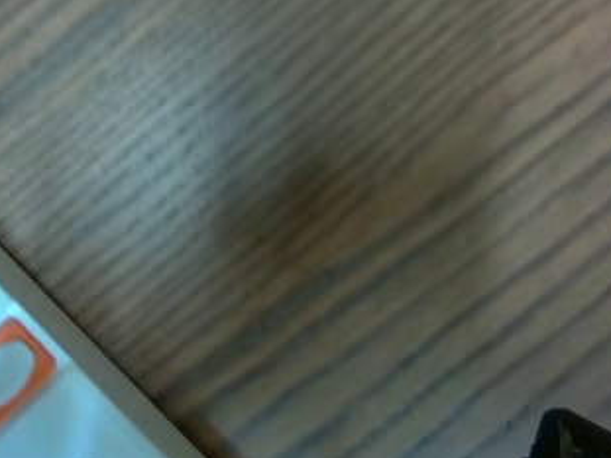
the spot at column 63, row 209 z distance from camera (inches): 6.1
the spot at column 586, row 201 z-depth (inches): 6.4
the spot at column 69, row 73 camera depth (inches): 6.0
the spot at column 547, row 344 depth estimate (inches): 6.5
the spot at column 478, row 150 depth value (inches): 6.3
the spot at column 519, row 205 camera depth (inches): 6.4
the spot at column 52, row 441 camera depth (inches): 5.4
